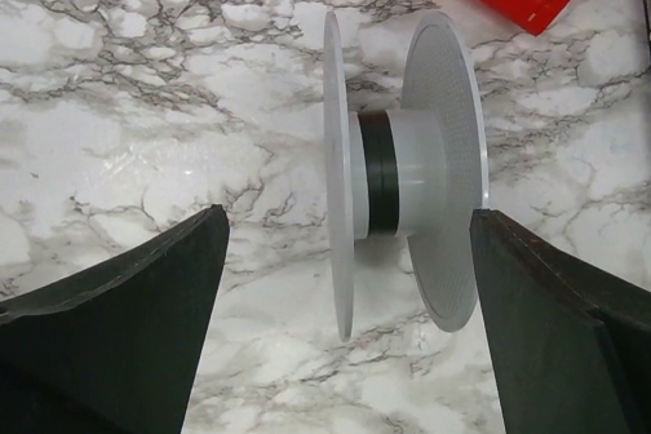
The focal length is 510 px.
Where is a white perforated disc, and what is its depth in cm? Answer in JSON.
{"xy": [438, 85], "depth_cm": 29.7}
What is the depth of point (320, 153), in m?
0.422
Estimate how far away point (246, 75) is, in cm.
41.8
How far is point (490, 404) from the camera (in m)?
0.424
